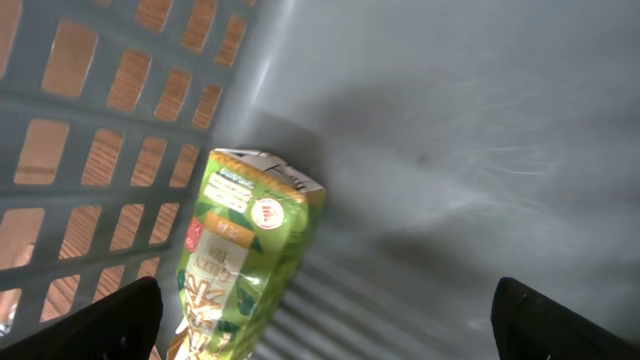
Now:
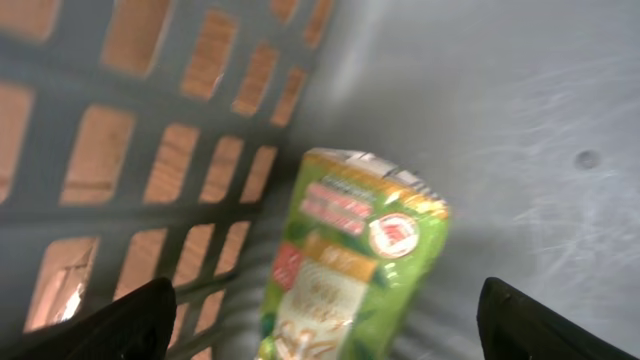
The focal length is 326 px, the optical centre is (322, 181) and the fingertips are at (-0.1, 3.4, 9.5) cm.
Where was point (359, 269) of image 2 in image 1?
[242, 237]
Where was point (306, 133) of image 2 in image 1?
[226, 132]
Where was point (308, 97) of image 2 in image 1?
[226, 104]
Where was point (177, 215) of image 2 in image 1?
[111, 196]
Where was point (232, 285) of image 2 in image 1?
[165, 254]
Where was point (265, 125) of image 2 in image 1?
[187, 128]
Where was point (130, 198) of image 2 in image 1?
[68, 183]
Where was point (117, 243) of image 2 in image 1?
[59, 216]
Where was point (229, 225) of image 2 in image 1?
[160, 205]
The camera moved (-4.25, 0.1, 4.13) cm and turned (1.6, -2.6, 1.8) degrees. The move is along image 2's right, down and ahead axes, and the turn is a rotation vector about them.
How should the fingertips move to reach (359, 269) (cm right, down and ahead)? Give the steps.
Same point in image 1: (242, 237)
Lens distortion: small
Corrected for the turn = (242, 237) rotated by (-1.6, 2.6, -1.8) degrees = (259, 248)
Parallax in x = 259 - 359 = -100 px
Pixels from centre = 259 - 322 = -63 px
Depth = (focal length * move right - pixels from centre * move ahead) / parallax = (326 * (-4.25) - (-63) * 4.13) / (-100) = (-1385.5 - (-260.19)) / (-100) = -1125.31 / (-100) = 11.3 cm
Right of the camera = (x - centre x) * depth / focal length = (359 - 322) * 11.3 / 326 = 1.3 cm
Down from the camera = (y - centre y) * depth / focal length = (269 - 181) * 11.3 / 326 = 3.1 cm
Offset = (right, down, depth) - fingertips = (1.3, 3.1, 11.3) - (-0.1, 3.4, 9.5) = (1.4, -0.3, 1.8) cm
Is that point where the fingertips would close? no
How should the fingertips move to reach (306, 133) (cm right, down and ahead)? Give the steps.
Same point in image 1: (226, 132)
Lens distortion: small
Corrected for the turn = (226, 132) rotated by (-1.6, 2.6, -1.8) degrees = (241, 145)
Parallax in x = 241 - 306 = -65 px
Pixels from centre = 241 - 322 = -81 px
Depth = (focal length * move right - pixels from centre * move ahead) / parallax = (326 * (-4.25) - (-81) * 4.13) / (-65) = (-1385.5 - (-334.53)) / (-65) = -1050.97 / (-65) = 16.2 cm
Right of the camera = (x - centre x) * depth / focal length = (306 - 322) * 16.2 / 326 = -0.8 cm
Down from the camera = (y - centre y) * depth / focal length = (133 - 181) * 16.2 / 326 = -2.4 cm
Offset = (right, down, depth) - fingertips = (-0.8, -2.4, 16.2) - (-0.1, 3.4, 9.5) = (-0.7, -5.8, 6.7) cm
Is that point where the fingertips would close? no
